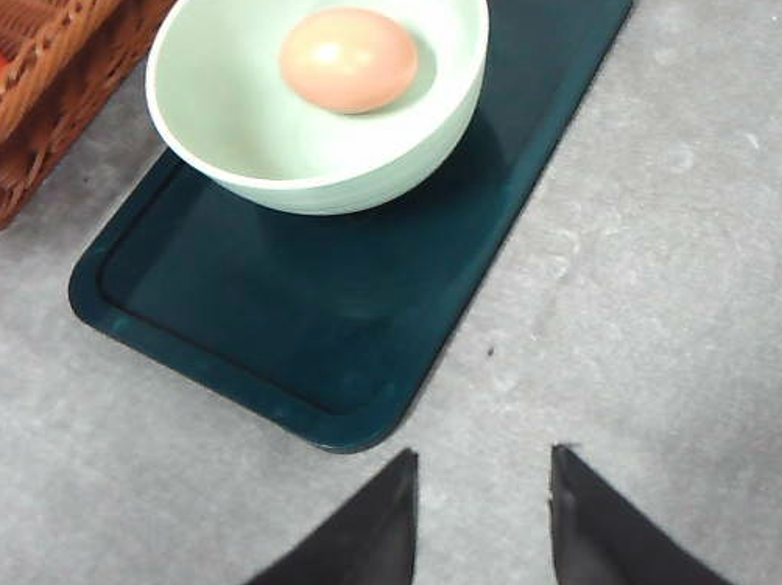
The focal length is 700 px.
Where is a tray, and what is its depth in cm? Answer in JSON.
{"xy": [315, 319], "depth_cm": 28.8}
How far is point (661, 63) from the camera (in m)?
0.33
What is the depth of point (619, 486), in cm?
25.2
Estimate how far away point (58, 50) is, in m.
0.29
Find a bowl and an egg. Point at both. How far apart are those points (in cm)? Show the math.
Bowl: pixel (225, 109), depth ≈ 29.4 cm
Egg: pixel (349, 58), depth ≈ 28.8 cm
Offset across the image ≈ 5.6 cm
Depth offset = 29.4 - 28.8 = 0.6 cm
Straight-line distance = √(offset across the image² + depth offset²) = √(5.6² + 0.6²) = 5.6 cm
